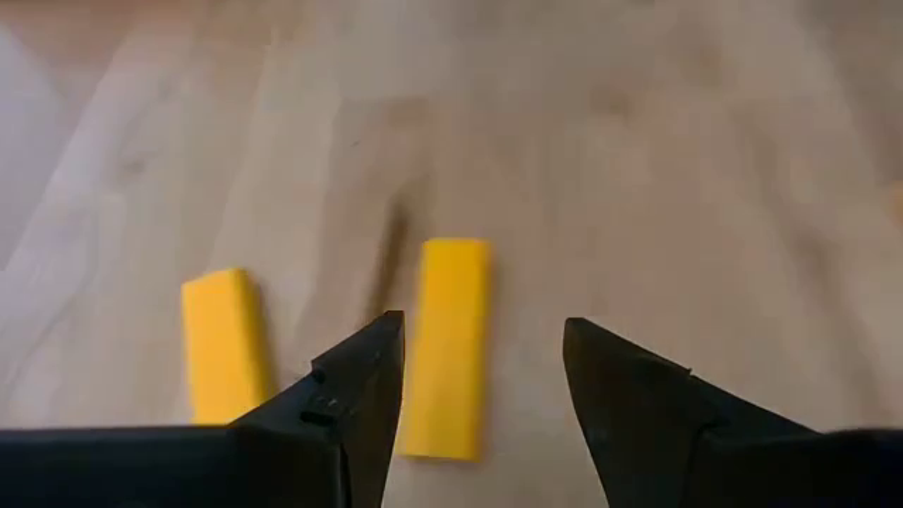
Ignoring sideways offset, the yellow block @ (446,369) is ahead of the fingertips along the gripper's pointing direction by 3.3 centimetres.
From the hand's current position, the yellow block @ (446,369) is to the left.
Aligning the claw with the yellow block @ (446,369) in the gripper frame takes 1.3 centimetres left and 3.0 centimetres down.
